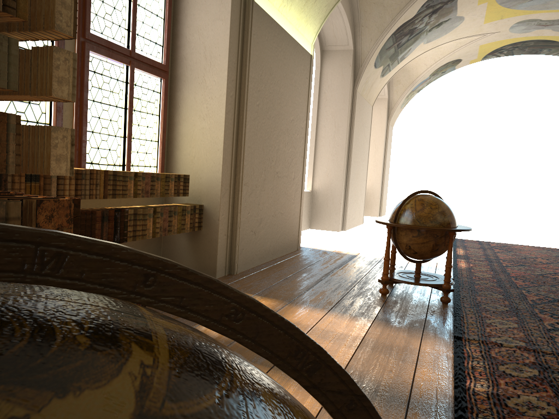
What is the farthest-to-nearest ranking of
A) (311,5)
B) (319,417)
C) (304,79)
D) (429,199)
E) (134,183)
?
(304,79) > (311,5) > (429,199) > (134,183) > (319,417)

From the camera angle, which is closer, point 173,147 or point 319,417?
point 319,417

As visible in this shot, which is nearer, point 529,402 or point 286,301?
point 529,402

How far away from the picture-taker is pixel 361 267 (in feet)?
28.1

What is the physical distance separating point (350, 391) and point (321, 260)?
853 cm

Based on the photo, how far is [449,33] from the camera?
54.2 ft

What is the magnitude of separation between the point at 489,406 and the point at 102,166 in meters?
4.67

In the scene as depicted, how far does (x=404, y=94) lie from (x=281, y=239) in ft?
46.8

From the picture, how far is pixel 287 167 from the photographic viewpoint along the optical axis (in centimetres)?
904

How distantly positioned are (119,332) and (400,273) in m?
6.80

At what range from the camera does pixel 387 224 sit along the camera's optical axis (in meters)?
6.36

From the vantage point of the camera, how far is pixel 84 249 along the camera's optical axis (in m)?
0.37

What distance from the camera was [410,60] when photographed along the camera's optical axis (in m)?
17.2

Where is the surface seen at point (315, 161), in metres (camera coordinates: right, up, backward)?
(1.08, 1.72, -14.33)

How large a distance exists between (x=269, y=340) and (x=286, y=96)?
8.47 m

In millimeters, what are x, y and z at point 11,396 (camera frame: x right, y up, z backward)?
(-138, -92, -250)

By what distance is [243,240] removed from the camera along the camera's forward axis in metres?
7.39

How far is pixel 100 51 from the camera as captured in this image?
17.8 ft

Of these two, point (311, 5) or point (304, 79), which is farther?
point (304, 79)

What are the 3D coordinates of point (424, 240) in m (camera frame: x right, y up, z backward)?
(1.88, -0.27, -6.26)

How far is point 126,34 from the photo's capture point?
5895 millimetres

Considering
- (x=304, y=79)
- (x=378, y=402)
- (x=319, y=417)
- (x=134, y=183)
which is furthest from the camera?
(x=304, y=79)

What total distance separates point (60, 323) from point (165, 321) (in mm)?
110
